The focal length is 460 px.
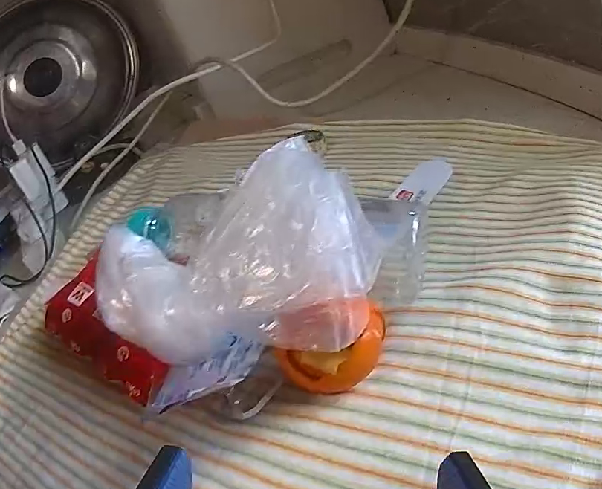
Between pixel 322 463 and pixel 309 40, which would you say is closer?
pixel 322 463

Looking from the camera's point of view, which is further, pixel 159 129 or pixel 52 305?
pixel 159 129

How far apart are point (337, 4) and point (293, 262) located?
0.484m

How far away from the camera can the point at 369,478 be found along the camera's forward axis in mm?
174

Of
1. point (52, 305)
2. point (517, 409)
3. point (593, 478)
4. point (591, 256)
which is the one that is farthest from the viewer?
point (52, 305)

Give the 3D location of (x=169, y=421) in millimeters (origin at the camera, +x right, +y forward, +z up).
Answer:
(-76, 241, -98)

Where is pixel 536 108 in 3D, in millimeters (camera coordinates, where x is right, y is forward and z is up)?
(234, 411, 149)

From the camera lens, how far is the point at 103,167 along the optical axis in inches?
23.36

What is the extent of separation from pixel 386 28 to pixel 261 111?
0.218m

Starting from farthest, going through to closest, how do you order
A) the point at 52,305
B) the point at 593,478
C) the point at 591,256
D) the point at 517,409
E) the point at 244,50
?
the point at 244,50 > the point at 52,305 > the point at 591,256 > the point at 517,409 > the point at 593,478

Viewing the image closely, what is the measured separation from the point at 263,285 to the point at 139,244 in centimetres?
9.0

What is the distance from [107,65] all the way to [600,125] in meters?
0.660

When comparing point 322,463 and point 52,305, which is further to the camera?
point 52,305

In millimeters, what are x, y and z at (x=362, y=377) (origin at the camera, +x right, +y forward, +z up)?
(29, 207, -62)

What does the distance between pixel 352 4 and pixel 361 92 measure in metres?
0.140

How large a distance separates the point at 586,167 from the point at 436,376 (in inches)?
8.09

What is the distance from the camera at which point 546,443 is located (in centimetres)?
15.6

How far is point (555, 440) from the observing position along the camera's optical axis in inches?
6.14

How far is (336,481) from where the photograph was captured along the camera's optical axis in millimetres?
178

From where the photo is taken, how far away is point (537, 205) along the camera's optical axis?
0.271 metres

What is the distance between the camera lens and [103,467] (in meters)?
0.229

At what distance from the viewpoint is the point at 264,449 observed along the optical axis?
0.203 meters

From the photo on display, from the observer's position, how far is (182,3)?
46.5 cm
